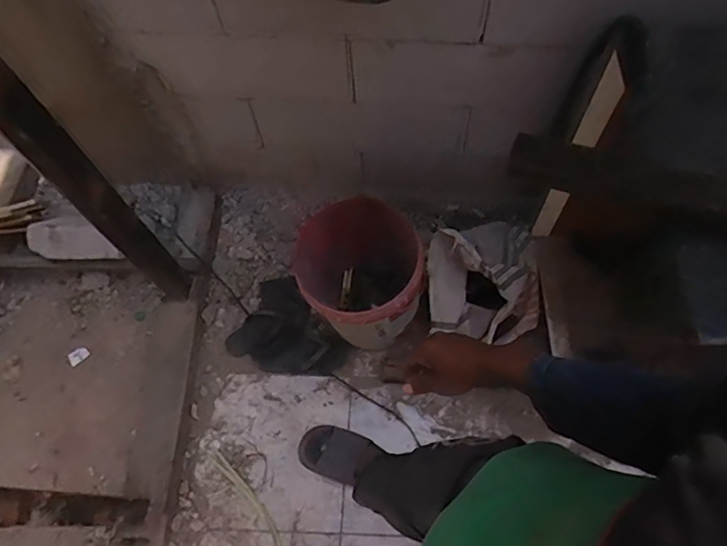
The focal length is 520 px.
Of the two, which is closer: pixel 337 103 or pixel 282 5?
pixel 282 5

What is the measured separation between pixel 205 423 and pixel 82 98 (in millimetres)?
955

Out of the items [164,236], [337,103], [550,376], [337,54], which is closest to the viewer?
[550,376]

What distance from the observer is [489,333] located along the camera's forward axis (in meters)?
1.38

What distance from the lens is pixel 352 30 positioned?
1239 mm

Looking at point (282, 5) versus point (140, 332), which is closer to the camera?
point (282, 5)

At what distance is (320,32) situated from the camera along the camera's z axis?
125.8cm

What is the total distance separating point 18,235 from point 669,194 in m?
1.73

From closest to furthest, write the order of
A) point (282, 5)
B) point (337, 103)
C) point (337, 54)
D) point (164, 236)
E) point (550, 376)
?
point (550, 376) → point (282, 5) → point (337, 54) → point (337, 103) → point (164, 236)

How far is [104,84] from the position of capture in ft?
4.70

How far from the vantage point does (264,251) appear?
1.67m

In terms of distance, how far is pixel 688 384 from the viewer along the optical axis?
1.454 ft

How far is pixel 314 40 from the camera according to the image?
128.1 centimetres

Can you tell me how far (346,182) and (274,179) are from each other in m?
0.24

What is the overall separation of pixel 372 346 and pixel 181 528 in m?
0.67

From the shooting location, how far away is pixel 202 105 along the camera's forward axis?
1.49 meters

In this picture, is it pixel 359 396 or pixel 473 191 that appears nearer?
pixel 359 396

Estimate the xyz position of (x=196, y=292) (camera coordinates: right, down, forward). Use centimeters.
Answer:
(-50.2, 5.9, 161.3)

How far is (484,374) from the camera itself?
0.57m

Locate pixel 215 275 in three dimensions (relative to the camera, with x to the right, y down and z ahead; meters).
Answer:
(-0.450, 0.008, 1.622)

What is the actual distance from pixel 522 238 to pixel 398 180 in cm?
46.4

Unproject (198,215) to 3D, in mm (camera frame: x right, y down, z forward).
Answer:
(-518, -180, 1679)

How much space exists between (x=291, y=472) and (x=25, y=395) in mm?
820
